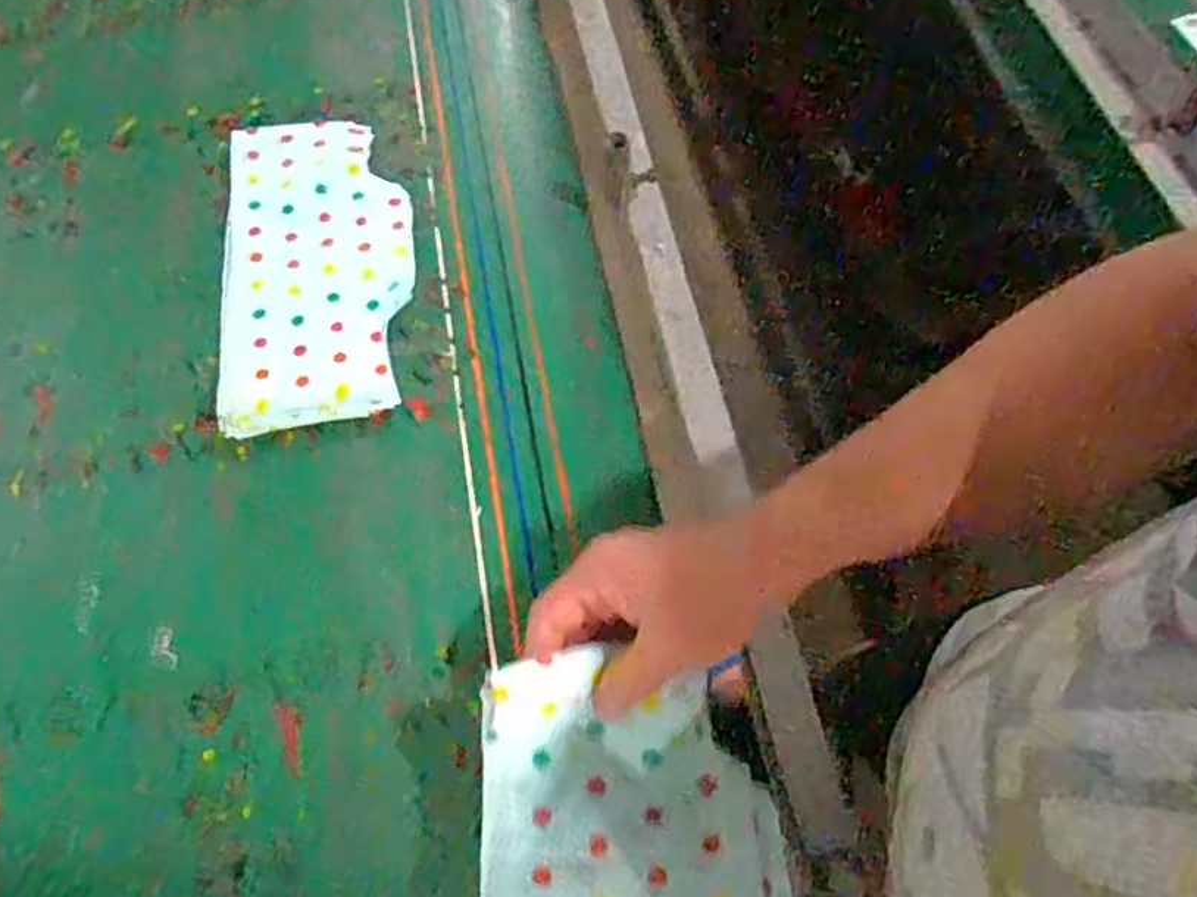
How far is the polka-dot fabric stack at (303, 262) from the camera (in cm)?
66.1
